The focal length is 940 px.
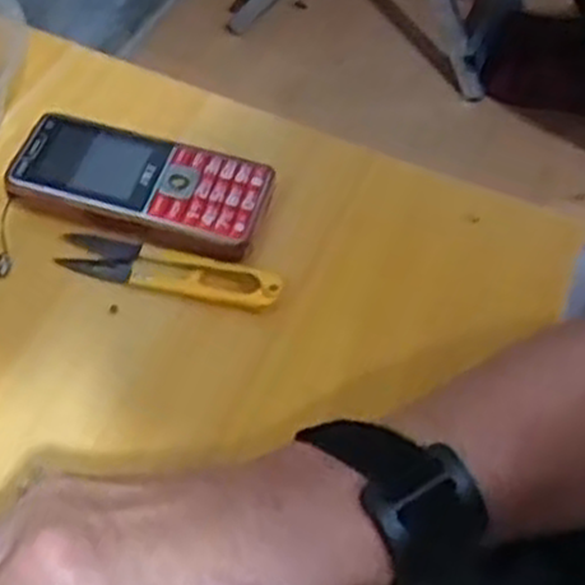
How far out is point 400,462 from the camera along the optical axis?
0.32 metres

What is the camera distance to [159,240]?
44.8 centimetres

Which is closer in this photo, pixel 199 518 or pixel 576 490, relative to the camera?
pixel 199 518

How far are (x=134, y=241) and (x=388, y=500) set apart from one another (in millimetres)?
197

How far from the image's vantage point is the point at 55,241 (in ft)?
1.47

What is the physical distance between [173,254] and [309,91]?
3.283 ft

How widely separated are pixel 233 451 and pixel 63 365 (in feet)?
0.27

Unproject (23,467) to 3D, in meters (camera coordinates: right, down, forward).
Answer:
(-0.108, 0.070, 0.373)

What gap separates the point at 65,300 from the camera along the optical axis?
1.414 ft

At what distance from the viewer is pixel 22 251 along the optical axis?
1.445 feet

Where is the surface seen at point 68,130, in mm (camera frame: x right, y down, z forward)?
(-115, -83, 468)

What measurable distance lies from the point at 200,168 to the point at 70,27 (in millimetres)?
845

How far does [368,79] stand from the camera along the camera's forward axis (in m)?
1.36

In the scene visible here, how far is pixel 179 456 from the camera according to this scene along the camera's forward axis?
1.281ft

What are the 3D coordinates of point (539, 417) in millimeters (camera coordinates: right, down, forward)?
(79, 39, 331)

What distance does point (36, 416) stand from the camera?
389 millimetres

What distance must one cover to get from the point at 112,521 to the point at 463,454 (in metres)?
0.12

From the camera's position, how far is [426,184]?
19.65 inches

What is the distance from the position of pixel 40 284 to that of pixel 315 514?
0.20 meters
